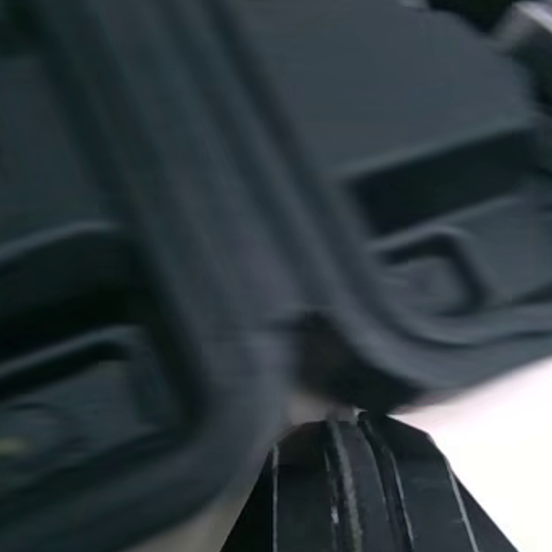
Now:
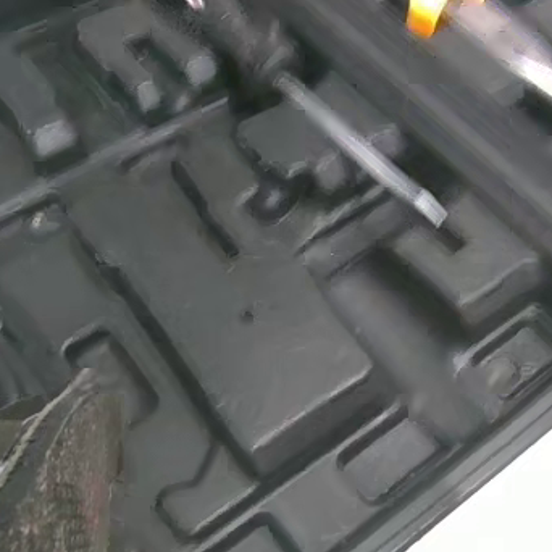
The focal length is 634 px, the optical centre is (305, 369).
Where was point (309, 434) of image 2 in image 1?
out of view
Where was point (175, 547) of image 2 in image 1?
out of view
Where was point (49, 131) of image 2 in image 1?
out of view
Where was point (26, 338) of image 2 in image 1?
out of view
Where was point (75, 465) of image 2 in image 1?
out of view
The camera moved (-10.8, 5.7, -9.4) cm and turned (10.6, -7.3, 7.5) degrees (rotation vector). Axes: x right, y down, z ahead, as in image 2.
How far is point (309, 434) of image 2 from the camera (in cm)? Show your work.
Match in image 1: out of view, so can't triangulate
Estimated depth ≈ 15.0 cm
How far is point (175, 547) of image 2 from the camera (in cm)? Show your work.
Match in image 1: out of view, so can't triangulate
Estimated depth ≈ 14.0 cm
